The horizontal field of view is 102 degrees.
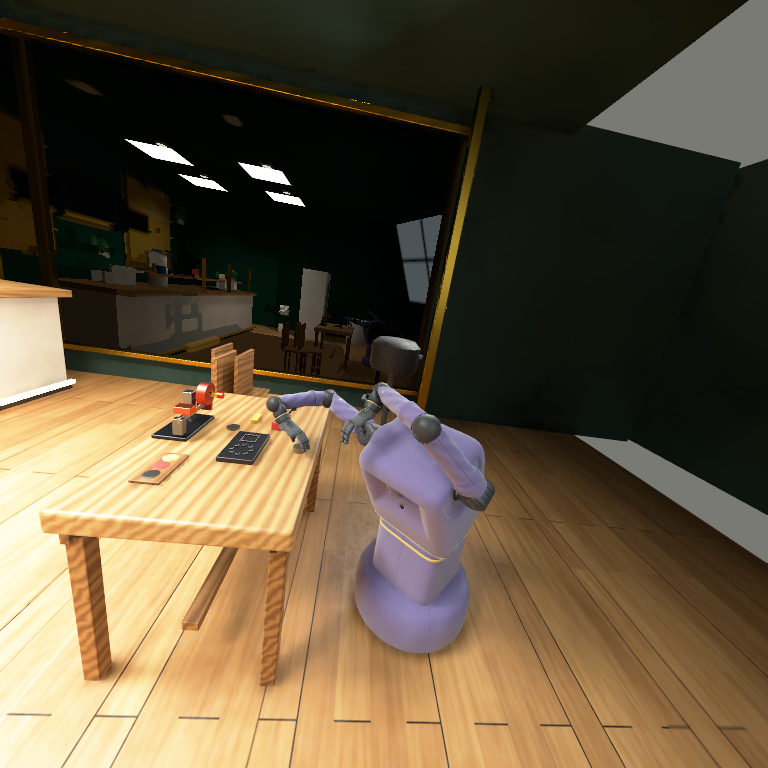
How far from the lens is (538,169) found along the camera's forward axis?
3.486 m

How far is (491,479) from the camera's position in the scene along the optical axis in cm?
287.3

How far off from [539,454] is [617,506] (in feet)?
3.014

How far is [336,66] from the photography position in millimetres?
2973

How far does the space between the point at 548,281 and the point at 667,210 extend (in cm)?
157.9

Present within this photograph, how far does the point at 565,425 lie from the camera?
4420 mm

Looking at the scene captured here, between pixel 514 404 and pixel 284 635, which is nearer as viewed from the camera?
pixel 284 635

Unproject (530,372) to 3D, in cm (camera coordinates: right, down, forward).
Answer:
(197.8, -15.5, 416.0)

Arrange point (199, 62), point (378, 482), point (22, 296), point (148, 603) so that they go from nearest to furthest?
1. point (378, 482)
2. point (148, 603)
3. point (22, 296)
4. point (199, 62)

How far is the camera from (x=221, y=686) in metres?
1.129

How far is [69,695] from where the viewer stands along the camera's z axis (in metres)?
1.043

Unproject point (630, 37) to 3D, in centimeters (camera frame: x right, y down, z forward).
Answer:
(176.1, -247.6, 220.2)

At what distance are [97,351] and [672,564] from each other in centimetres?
580.5

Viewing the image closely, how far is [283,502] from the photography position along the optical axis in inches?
40.84

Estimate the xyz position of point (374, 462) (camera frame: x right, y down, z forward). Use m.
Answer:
(-0.036, 0.301, 1.180)

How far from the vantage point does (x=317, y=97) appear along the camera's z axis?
10.087ft

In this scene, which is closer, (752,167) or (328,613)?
(328,613)

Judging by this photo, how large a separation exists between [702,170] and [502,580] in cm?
506.7

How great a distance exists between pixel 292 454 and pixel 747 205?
223.24 inches

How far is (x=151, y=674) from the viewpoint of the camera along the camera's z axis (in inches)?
44.48

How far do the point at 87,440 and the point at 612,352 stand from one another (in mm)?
5762

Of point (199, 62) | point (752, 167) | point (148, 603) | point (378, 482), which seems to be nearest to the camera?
point (378, 482)

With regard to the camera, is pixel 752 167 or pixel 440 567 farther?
pixel 752 167
